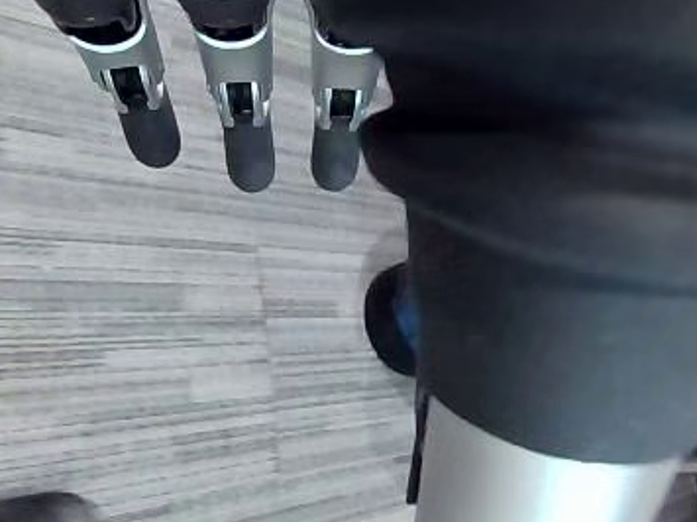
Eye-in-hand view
By my estimate, the point at (x=201, y=391) is 24.1 inches from the camera.
By my estimate, the point at (x=377, y=156) is 2.7 inches from the camera.
By my estimate, the point at (x=538, y=505) is 2.9 inches from the camera.
